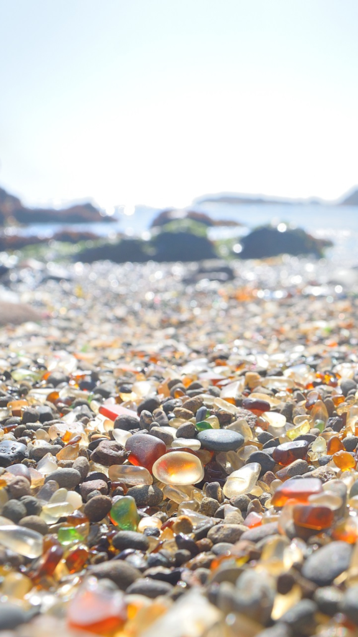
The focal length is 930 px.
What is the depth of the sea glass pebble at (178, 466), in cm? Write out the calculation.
Endpoints: (152, 468), (203, 468)
Real span ≈ 2.0 cm
Span in pixels = 203 − 152 = 51 px
Depth = focal length × real span / span in pixels = 930 × 2.0 / 51 = 36.5 cm
